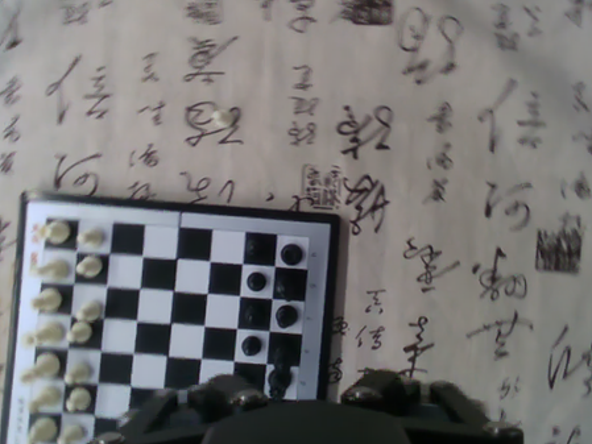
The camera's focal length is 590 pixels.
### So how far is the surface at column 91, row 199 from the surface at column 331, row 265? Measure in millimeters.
172 mm.

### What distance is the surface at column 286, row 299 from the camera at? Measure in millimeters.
408 mm.

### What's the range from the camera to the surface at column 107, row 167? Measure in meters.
0.428 m.

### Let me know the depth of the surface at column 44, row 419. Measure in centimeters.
41.4 cm.

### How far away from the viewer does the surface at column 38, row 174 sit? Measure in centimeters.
43.0 cm.

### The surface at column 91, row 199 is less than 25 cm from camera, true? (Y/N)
N.

